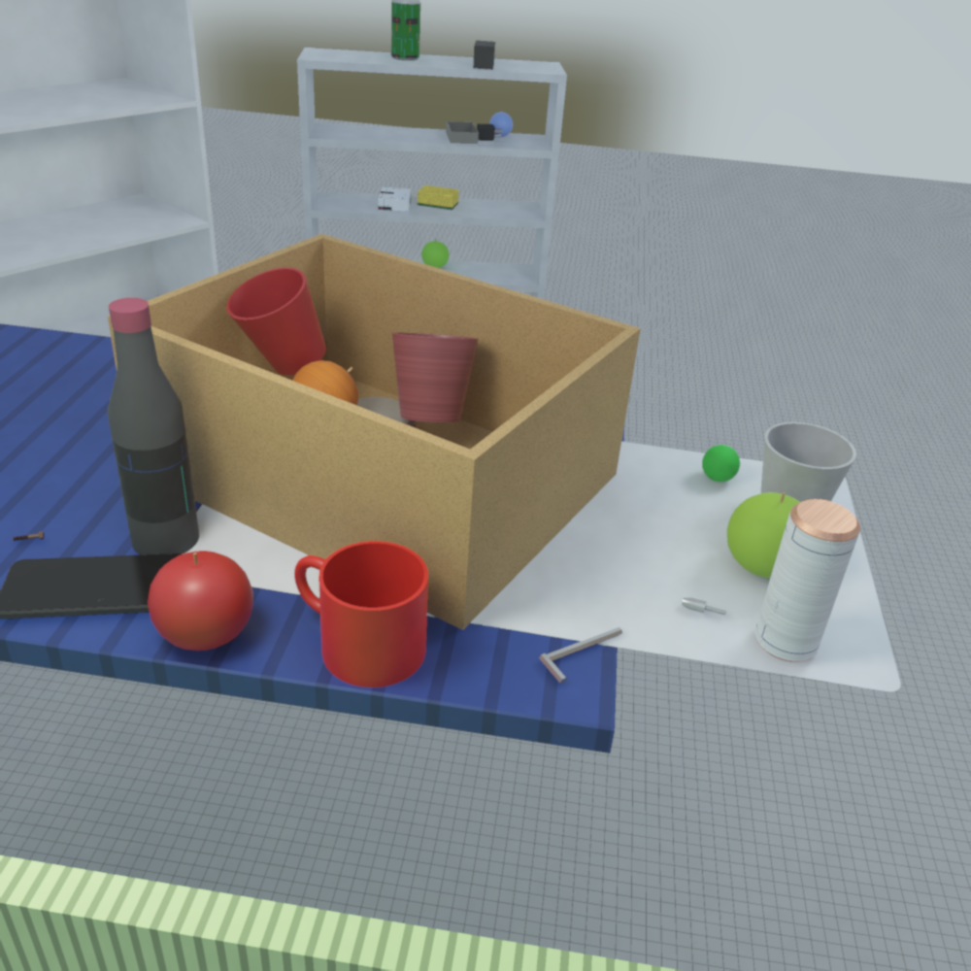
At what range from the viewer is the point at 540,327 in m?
0.96

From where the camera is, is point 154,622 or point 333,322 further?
point 333,322

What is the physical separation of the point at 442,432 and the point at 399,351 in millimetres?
131

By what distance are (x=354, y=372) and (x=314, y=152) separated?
137.2cm

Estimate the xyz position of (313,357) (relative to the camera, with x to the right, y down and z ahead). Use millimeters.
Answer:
(-179, -133, 979)

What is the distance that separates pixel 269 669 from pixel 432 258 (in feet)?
6.01

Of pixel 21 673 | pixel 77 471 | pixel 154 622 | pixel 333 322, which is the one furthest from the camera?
pixel 21 673

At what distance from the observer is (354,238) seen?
11.912 feet

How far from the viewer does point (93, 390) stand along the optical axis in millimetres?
1089

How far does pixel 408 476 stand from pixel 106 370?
22.38 inches

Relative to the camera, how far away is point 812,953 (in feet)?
4.38

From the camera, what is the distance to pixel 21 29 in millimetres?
1595

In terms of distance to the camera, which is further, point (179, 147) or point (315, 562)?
point (179, 147)

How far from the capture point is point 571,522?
93.0 centimetres

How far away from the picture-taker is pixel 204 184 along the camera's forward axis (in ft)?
5.66

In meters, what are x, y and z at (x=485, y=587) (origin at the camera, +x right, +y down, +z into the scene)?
(0.000, 0.087, 0.804)

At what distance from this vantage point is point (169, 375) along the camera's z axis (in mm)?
852
